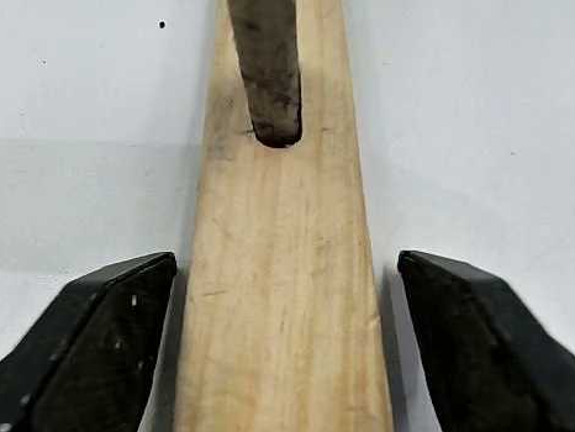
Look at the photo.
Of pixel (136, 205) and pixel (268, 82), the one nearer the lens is pixel (268, 82).
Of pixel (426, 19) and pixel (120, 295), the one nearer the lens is pixel (120, 295).
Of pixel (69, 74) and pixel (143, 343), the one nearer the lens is pixel (143, 343).
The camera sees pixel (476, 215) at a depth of 104mm.
